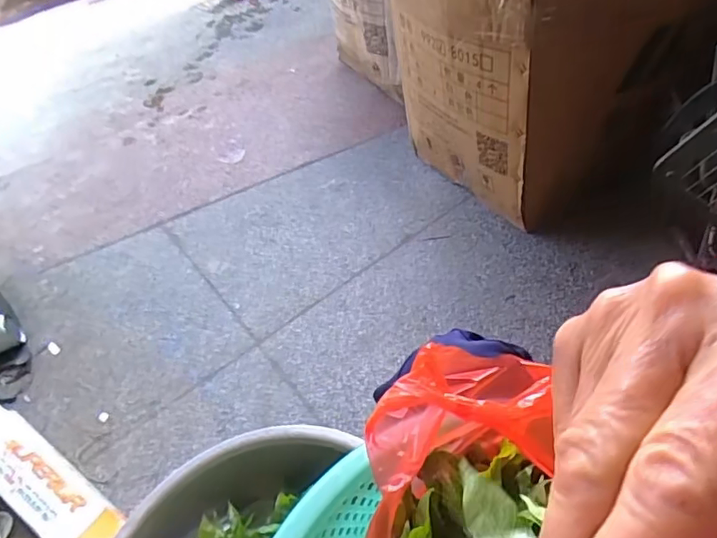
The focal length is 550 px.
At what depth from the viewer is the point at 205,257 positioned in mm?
1206

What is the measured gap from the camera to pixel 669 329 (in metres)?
0.12

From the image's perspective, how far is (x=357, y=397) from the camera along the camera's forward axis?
0.92m

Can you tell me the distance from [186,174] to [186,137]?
143 mm

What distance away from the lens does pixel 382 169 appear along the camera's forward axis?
1.33 m

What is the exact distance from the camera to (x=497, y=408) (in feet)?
0.96

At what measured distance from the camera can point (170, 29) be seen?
1848 mm

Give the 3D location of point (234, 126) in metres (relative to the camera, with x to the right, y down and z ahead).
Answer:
(-0.312, -0.372, 1.514)

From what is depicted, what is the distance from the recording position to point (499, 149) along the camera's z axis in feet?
3.34

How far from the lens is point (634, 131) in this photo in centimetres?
110.3

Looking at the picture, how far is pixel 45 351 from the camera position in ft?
3.64

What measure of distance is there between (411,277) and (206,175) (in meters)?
0.60

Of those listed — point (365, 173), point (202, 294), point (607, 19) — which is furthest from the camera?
point (365, 173)

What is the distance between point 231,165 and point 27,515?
83.7 centimetres

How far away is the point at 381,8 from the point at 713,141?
0.85 m

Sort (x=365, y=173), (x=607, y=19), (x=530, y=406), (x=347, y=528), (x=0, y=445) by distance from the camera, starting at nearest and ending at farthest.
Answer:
(x=530, y=406) < (x=347, y=528) < (x=607, y=19) < (x=0, y=445) < (x=365, y=173)

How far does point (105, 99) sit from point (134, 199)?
1.590ft

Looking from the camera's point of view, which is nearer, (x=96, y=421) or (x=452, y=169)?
(x=96, y=421)

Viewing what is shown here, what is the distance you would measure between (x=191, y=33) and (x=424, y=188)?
3.451 feet

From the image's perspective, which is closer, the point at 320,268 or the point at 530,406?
the point at 530,406

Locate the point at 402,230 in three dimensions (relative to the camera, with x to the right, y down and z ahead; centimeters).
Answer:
(10.2, -8.1, 118.1)

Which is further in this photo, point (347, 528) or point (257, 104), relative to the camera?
point (257, 104)

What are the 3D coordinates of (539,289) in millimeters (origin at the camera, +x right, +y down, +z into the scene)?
(348, 39, 1004)
